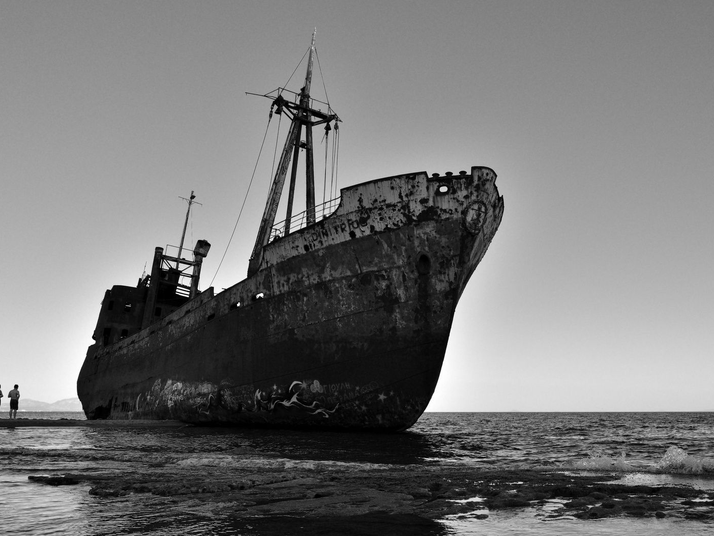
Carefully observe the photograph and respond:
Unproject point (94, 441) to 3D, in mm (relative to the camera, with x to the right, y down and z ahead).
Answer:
(-5636, 3732, 11705)

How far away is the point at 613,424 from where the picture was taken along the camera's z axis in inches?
1482

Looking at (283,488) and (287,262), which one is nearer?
(283,488)

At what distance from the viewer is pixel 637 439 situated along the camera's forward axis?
18497 mm

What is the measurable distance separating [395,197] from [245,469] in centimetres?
879

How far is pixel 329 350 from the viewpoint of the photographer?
14389mm

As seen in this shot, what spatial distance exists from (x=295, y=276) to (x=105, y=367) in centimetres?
2028

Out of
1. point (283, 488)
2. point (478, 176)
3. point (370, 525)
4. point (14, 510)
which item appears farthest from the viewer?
point (478, 176)

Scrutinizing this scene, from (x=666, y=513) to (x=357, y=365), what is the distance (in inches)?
412

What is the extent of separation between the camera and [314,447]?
33.3ft

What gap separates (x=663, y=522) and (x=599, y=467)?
4.17 meters

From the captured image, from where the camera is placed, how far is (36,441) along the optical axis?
11787 millimetres

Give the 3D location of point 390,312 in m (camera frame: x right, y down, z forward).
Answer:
(0.89, 1.17, 13.89)

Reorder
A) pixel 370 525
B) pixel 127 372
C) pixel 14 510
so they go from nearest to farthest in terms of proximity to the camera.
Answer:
pixel 370 525 → pixel 14 510 → pixel 127 372

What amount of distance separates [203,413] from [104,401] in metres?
14.2

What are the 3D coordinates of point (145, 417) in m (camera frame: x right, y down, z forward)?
(-8.91, 6.31, 22.87)

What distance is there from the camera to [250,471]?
20.9ft

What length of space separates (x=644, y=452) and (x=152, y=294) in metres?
25.3

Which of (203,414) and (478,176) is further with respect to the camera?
(203,414)

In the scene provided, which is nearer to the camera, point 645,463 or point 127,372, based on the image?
point 645,463

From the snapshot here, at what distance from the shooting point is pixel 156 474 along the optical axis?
5.96m

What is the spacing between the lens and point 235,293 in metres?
17.4

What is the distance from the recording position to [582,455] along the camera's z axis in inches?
423
